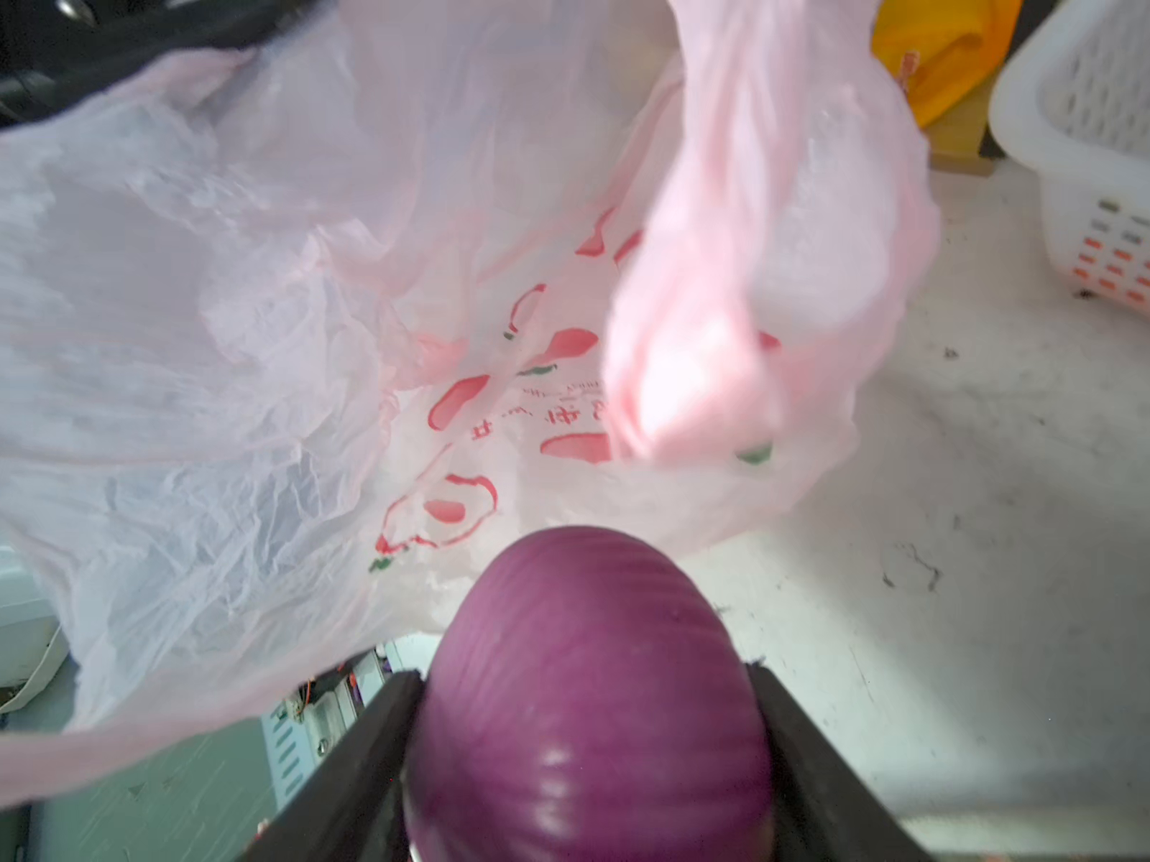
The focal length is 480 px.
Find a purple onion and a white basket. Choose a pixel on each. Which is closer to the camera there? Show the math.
Purple onion: pixel (587, 746), depth ≈ 6.4 cm
White basket: pixel (1128, 100), depth ≈ 21.4 cm
Compare the depths: 6.4 < 21.4
Closer to the camera: purple onion
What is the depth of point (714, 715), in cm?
7.0
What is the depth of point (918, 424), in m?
0.249
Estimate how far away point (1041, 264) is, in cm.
25.1
